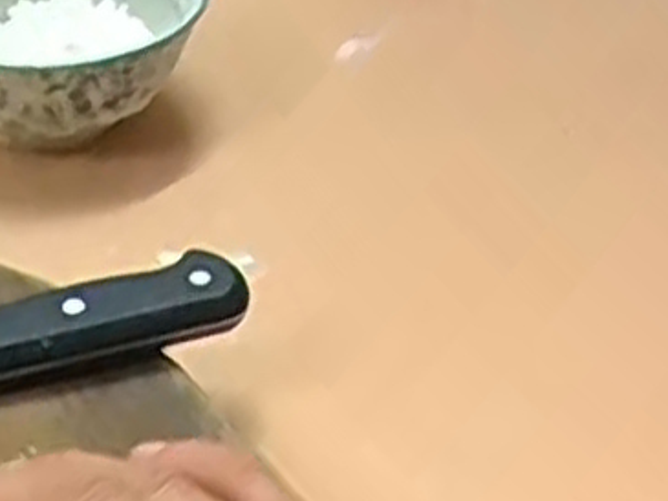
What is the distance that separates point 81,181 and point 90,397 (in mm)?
183

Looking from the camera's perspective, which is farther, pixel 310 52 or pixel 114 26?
pixel 310 52

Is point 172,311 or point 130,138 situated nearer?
point 172,311

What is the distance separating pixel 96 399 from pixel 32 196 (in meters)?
0.180

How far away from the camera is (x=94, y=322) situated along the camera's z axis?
1.274 feet

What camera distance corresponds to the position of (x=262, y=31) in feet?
2.255

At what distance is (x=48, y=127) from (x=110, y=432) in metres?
0.199

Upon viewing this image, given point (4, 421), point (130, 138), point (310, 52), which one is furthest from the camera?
point (310, 52)

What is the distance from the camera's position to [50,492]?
29.3 cm

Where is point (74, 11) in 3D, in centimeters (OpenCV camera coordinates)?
(-12.5, -11.4, 61.2)

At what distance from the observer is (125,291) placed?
399mm

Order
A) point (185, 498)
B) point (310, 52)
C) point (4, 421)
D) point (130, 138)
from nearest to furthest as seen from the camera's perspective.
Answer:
1. point (185, 498)
2. point (4, 421)
3. point (130, 138)
4. point (310, 52)

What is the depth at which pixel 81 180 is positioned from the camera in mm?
553

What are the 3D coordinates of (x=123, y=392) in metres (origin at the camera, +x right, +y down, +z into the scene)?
(-0.065, 0.044, 0.391)

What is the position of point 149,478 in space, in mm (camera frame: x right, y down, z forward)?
(-44, 55, 302)

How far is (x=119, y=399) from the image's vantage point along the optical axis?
0.388 meters

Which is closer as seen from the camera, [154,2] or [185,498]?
[185,498]

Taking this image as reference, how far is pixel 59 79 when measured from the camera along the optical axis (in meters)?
0.513

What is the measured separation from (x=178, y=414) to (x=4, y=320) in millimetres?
60

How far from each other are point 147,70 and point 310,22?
0.173 m

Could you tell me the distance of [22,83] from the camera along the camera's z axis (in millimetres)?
510

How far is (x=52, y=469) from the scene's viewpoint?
30.3cm
